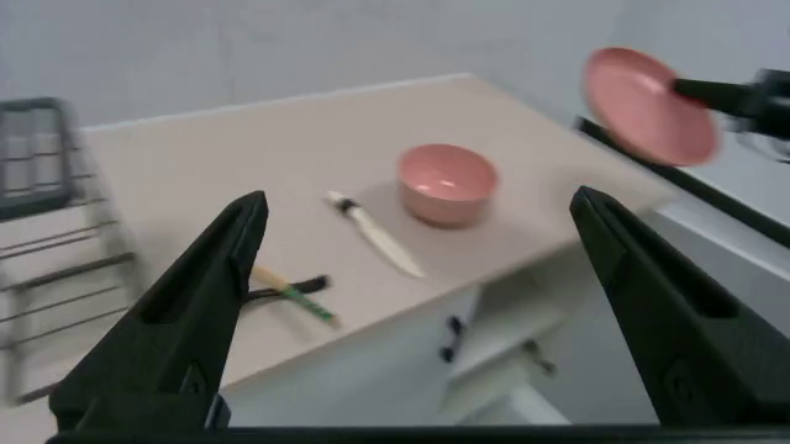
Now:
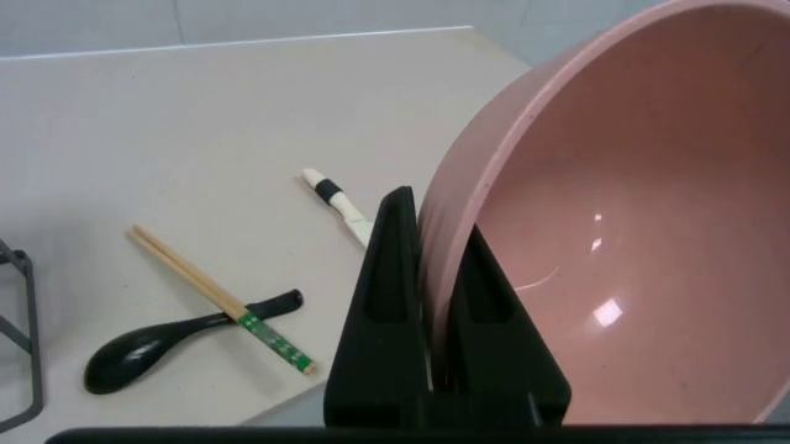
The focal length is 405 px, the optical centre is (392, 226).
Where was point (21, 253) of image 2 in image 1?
[131, 254]
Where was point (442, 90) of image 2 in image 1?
[443, 126]
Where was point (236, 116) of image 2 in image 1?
[276, 155]
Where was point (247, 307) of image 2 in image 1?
[290, 285]
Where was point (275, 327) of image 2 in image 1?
[313, 299]
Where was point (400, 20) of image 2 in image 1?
[407, 72]
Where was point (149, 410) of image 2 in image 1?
hidden
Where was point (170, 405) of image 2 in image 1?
[237, 349]
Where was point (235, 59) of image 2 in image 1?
[274, 112]
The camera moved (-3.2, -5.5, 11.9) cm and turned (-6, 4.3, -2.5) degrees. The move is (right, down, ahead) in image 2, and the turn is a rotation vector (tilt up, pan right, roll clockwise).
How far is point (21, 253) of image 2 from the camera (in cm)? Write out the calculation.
Same point in image 1: (131, 254)
Lens distortion: small
Corrected for the turn = (131, 254) rotated by (6, -4.3, 2.5) degrees = (86, 199)
Shift in x = 86 − 21 = 65 px
Pixels from centre = 86 − 392 = -306 px
Depth = (focal length × move right − pixels from centre × move ahead) / shift = (405 × (-3.2) − (-306) × 11.9) / 65 = (-1296 − (-3641.4)) / 65 = 2345.4 / 65 = 36.1 cm
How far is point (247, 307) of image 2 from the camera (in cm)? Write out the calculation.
Same point in image 1: (290, 285)
Lens distortion: small
Corrected for the turn = (290, 285) rotated by (6, -4.3, 2.5) degrees = (256, 238)
Shift in y = 238 − 307 = -69 px
Pixels from centre = 238 − 226 = 12 px
Depth = (focal length × move down − pixels from centre × move ahead) / shift = (405 × (-5.5) − 12 × 11.9) / (-69) = (-2227.5 − 142.8) / (-69) = -2370.3 / (-69) = 34.4 cm
